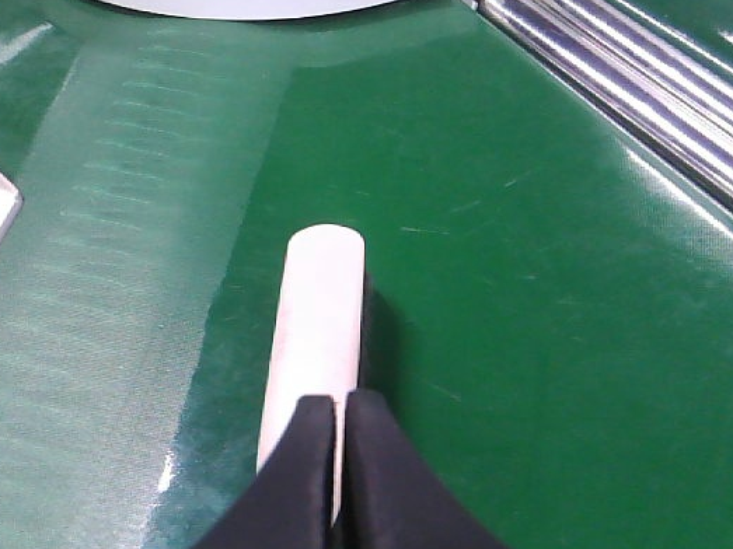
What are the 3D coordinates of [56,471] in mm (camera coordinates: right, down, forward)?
(-146, 93, 325)

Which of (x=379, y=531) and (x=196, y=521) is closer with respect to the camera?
(x=379, y=531)

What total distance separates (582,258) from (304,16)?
277 millimetres

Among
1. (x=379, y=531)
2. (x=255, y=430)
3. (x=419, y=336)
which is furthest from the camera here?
(x=419, y=336)

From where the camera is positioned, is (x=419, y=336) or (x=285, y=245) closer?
(x=419, y=336)

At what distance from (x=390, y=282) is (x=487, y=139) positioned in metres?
0.127

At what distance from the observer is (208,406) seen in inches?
13.48

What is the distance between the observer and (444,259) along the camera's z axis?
0.392 metres

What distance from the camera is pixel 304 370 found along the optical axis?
289mm

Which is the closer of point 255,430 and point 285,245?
point 255,430

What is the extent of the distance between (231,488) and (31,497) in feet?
0.306

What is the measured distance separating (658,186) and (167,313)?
0.293 m

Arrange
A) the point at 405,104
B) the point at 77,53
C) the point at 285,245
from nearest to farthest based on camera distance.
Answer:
the point at 285,245, the point at 405,104, the point at 77,53

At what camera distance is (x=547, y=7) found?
1.749ft

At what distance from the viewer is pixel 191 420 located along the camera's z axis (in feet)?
1.110

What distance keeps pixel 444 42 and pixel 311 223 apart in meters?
0.189

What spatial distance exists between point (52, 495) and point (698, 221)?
0.368 m

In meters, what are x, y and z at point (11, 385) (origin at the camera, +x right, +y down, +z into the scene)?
(-0.182, 0.057, 0.351)

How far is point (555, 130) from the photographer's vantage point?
1.474 feet

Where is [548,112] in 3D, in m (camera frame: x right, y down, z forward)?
(0.119, -0.106, 0.460)

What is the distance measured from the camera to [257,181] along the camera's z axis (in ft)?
1.408

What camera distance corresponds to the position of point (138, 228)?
1.341 feet

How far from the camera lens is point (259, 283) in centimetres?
38.5
